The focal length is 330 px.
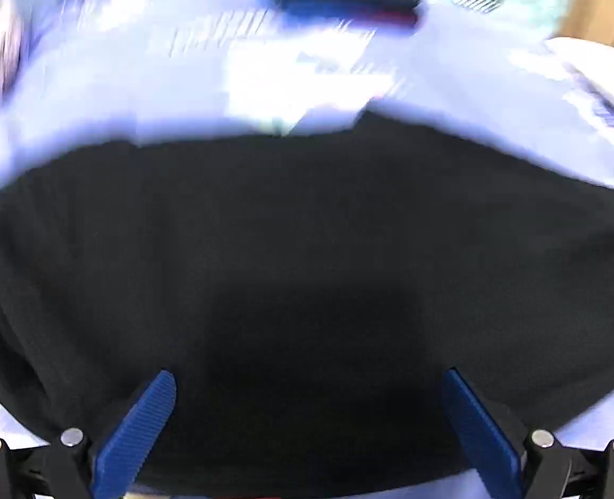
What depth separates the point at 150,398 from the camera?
86mm

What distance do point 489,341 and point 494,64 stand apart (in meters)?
0.473

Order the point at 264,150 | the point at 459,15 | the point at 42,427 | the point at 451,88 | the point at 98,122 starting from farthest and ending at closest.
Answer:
1. the point at 459,15
2. the point at 451,88
3. the point at 98,122
4. the point at 264,150
5. the point at 42,427

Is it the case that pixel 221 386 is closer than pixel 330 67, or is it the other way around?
pixel 221 386

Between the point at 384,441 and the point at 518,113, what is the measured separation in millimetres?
385

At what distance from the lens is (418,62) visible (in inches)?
13.44

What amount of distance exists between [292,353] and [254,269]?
0.039m

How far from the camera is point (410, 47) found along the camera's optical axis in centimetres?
36.3

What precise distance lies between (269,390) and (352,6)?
0.449 metres

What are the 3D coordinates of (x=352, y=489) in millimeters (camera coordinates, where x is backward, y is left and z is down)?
(-93, -17, 85)

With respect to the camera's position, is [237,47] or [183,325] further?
[237,47]

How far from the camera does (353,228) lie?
15.5cm

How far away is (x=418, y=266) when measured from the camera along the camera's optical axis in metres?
0.150

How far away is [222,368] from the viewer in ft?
0.381

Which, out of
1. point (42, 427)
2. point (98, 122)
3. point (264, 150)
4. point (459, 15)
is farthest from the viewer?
point (459, 15)

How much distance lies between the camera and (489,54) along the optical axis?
0.412 meters

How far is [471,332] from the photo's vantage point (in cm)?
13.7

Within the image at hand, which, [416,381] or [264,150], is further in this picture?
[264,150]

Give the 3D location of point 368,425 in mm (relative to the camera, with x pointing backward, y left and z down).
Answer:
(-110, -24, 67)

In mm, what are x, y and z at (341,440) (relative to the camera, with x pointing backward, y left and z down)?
(-106, -13, 70)

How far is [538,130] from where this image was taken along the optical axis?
29.3 centimetres

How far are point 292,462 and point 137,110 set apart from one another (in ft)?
0.980

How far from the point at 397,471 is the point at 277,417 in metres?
0.051
